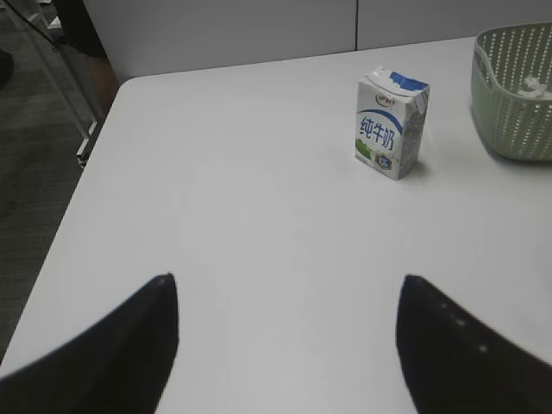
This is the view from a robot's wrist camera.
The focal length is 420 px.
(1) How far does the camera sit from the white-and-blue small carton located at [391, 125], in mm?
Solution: Around 435 mm
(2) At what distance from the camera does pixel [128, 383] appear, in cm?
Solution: Around 8.6 cm
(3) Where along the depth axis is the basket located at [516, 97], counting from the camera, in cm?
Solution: Around 42.3 cm
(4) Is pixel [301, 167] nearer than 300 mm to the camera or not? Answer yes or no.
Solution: No
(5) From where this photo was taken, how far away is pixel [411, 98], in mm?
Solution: Around 405 mm
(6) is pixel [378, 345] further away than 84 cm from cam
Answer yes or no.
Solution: No
